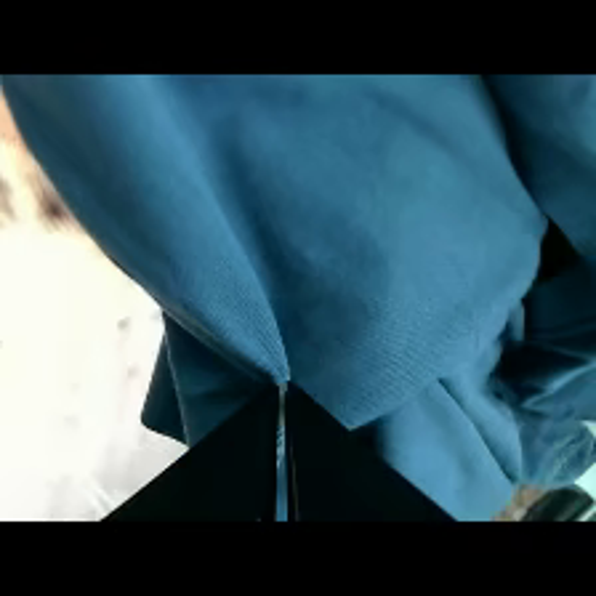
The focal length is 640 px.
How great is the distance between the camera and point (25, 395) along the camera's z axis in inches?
7.55

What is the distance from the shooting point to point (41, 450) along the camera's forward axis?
0.642ft

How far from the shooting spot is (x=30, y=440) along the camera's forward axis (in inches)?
7.62

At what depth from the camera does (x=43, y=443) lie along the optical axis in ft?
0.642
